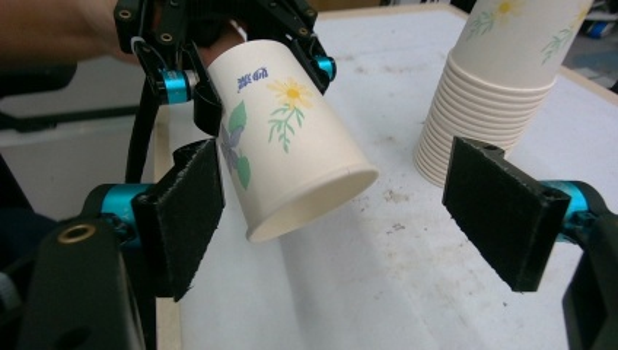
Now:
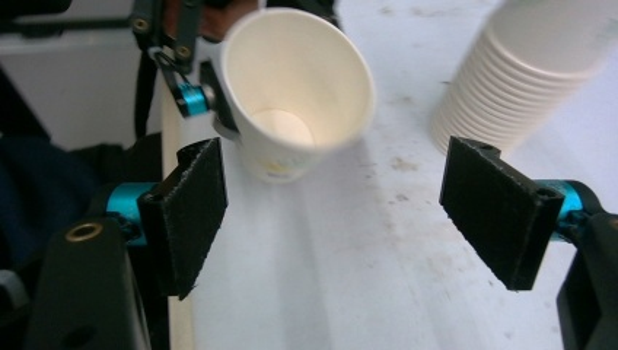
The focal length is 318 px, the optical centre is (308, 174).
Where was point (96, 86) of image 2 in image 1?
[86, 170]
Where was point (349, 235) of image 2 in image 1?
[350, 267]
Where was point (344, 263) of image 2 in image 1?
[348, 296]
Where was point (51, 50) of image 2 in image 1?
[44, 140]
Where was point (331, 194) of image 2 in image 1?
[327, 229]
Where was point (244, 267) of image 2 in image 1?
[241, 310]
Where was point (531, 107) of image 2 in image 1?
[505, 124]
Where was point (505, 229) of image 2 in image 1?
on the gripper
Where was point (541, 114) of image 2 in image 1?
[516, 131]
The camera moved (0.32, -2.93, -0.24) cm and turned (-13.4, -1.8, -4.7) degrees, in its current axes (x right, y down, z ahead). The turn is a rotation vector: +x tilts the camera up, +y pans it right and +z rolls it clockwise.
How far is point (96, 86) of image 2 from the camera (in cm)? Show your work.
In image 1: (86, 170)
Lens distortion: small
With the camera's turn undone = (86, 170) rotated by (13.4, 1.8, 4.7) degrees = (97, 77)
Disparity in y = 77 − 86 = -9 px, too small to triangulate
Depth by eye ≈ 106.9 cm
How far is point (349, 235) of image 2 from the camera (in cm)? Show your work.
In image 1: (350, 267)
Lens distortion: small
With the camera's turn undone = (350, 267) rotated by (13.4, 1.8, 4.7) degrees = (354, 194)
Disparity in y = 194 − 235 = -41 px
Pixels from centre = 194 − 174 = 20 px
Depth = (focal length × move down − pixels from centre × move ahead) / disparity = (318 × (-2.93) − 20 × (-0.24)) / (-41) = (-931.74 − (-4.8)) / (-41) = -926.94 / (-41) = 22.6 cm
